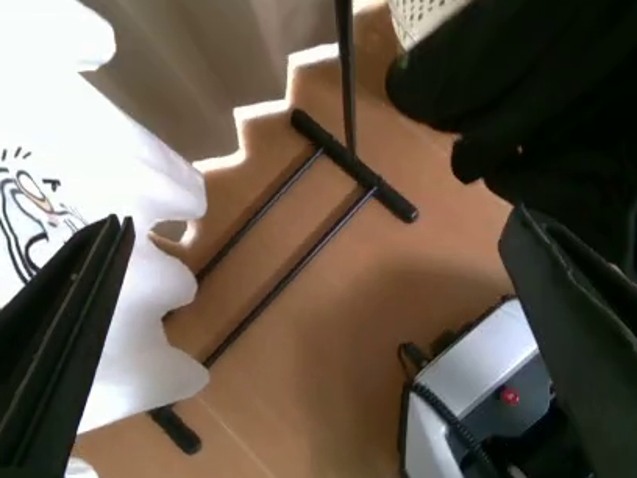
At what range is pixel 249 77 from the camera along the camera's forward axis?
1145 millimetres

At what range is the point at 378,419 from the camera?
1.156 meters

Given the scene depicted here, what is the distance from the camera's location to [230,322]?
1.229 meters

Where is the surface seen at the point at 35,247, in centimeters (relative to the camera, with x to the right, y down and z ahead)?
(-26.8, 0.8, 46.4)

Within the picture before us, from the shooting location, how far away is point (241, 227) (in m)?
1.271

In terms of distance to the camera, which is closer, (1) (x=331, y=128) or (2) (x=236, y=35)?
(2) (x=236, y=35)

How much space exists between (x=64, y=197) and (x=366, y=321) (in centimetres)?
77.1

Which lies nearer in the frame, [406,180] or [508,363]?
[508,363]

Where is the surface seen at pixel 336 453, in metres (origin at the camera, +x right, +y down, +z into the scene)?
(0.040, 0.484, 1.149)

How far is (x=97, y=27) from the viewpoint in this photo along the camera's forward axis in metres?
0.547

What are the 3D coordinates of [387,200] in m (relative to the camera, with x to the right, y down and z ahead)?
(0.162, -0.091, 1.227)

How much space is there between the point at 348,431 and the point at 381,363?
172 millimetres

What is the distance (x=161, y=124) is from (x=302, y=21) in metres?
0.443

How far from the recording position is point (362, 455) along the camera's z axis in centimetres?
114.4

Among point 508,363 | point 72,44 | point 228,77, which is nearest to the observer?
point 72,44

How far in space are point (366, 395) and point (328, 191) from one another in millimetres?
494

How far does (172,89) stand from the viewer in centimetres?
88.0

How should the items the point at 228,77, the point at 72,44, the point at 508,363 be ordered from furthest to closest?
the point at 228,77 → the point at 508,363 → the point at 72,44

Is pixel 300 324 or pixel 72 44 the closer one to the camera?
pixel 72 44

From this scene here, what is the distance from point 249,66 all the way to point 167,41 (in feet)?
1.083

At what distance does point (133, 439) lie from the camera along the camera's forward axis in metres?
1.197

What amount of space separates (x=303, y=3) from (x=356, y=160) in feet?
1.212

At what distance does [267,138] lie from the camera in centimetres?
132.2
